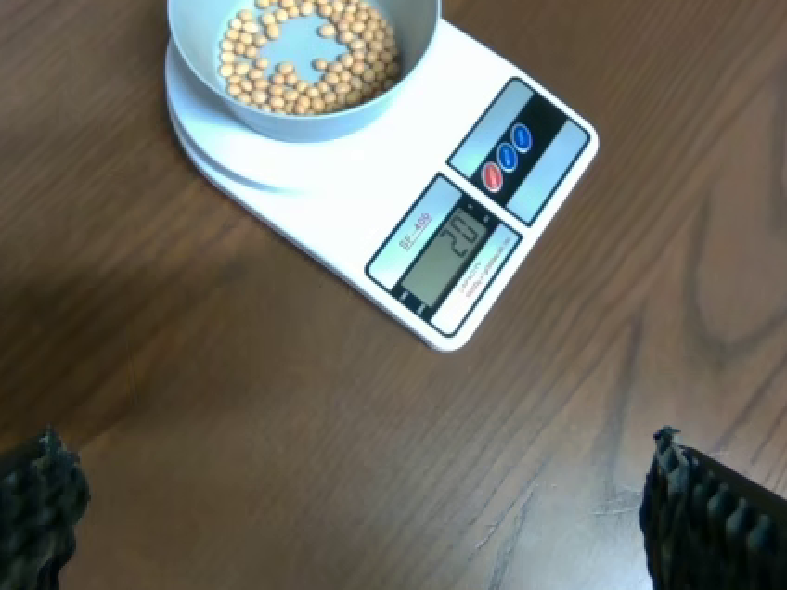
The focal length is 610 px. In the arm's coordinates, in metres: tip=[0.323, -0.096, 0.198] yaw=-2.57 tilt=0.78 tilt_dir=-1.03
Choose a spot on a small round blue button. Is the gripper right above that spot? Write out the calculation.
Small round blue button: at (522, 138)
Spot straight below the gripper: (351, 468)
Error right in the image ≈ 0.088 m
Error up in the image ≈ 0.169 m
Image right, in the arm's axes = (cos(yaw), sin(yaw)) = (cos(-2.57), sin(-2.57)) = (-0.841, -0.541)
Image up, in the arm's axes = (-sin(yaw), cos(yaw)) = (0.541, -0.841)
Move = error right × image right + error up × image up = 0.088 × (-0.841, -0.541) + 0.169 × (0.541, -0.841) = (0.017, -0.190) m
Goal = tip + move = (0.323, -0.096) + (0.017, -0.190) = (0.340, -0.286) m
Length of the move = √(0.017² + (-0.190)²) = 0.191 m
Lined up (within 0.02 m)? 0.191 ≥ 0.02, so no
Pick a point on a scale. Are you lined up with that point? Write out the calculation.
Scale: at (414, 203)
Spot straight below the gripper: (351, 468)
Error right in the image ≈ 0.029 m
Error up in the image ≈ 0.129 m
Image right, in the arm's axes = (cos(yaw), sin(yaw)) = (cos(-2.57), sin(-2.57)) = (-0.841, -0.541)
Image up, in the arm's axes = (-sin(yaw), cos(yaw)) = (0.541, -0.841)
Move = error right × image right + error up × image up = 0.029 × (-0.841, -0.541) + 0.129 × (0.541, -0.841) = (0.045, -0.124) m
Goal = tip + move = (0.323, -0.096) + (0.045, -0.124) = (0.368, -0.220) m
Length of the move = √(0.045² + (-0.124)²) = 0.132 m
Lined up (within 0.02 m)? 0.132 ≥ 0.02, so no
